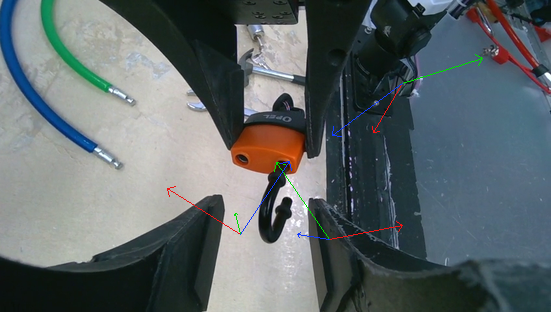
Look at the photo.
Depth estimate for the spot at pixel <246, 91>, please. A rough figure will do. 0.41 metres.
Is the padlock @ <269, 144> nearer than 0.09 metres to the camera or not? No.
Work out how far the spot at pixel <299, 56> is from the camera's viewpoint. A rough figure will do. 0.47 metres.
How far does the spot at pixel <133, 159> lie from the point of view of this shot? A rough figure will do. 0.32 metres.
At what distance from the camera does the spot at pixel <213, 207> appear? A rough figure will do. 0.13 metres.
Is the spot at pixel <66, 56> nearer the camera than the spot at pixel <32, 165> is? No.
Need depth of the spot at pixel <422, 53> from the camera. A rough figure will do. 0.57 metres.
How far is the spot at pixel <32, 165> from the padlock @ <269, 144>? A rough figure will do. 0.28 metres.
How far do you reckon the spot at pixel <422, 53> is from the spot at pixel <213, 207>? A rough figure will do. 0.59 metres.
